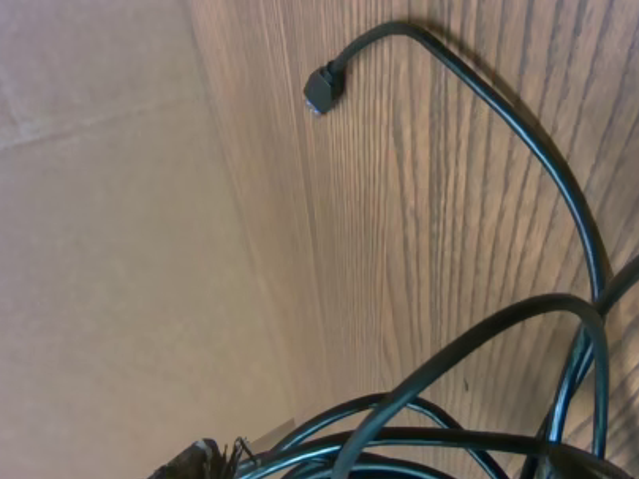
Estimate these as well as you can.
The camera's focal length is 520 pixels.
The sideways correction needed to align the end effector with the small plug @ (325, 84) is 3.2 cm left.
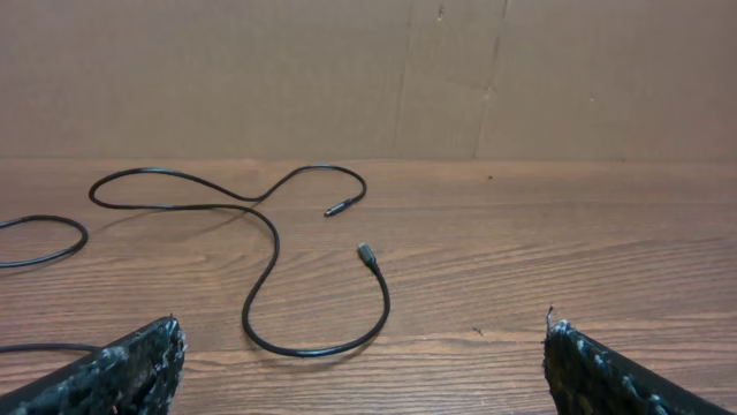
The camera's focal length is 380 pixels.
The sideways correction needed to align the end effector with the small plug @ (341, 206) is 3.6 cm left.
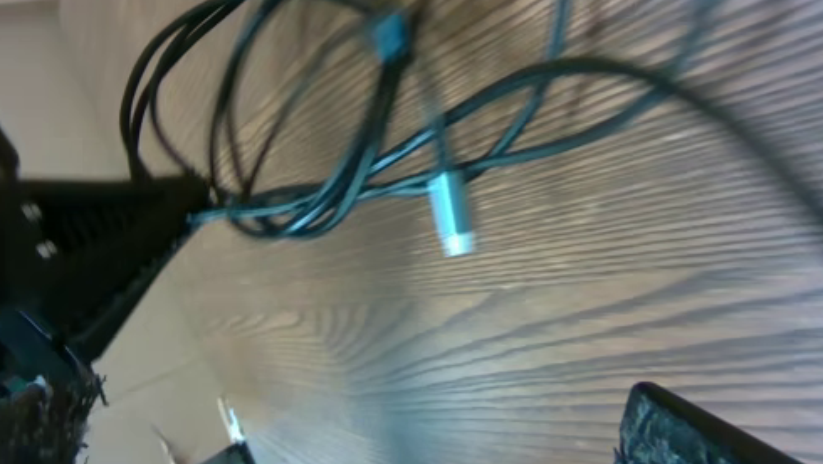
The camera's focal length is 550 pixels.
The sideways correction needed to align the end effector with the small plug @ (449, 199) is 4.2 cm right.
